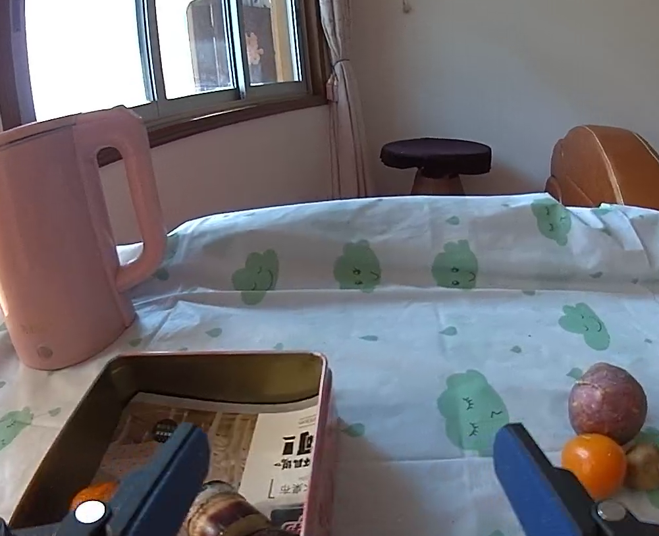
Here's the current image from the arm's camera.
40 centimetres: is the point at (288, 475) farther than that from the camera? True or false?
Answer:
false
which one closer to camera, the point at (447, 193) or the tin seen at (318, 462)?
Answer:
the tin seen at (318, 462)
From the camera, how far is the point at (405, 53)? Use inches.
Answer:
87.6 inches
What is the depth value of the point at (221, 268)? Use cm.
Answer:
39.2 centimetres
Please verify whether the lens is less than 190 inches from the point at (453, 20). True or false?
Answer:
true
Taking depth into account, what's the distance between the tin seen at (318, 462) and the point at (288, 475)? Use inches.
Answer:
1.9 inches
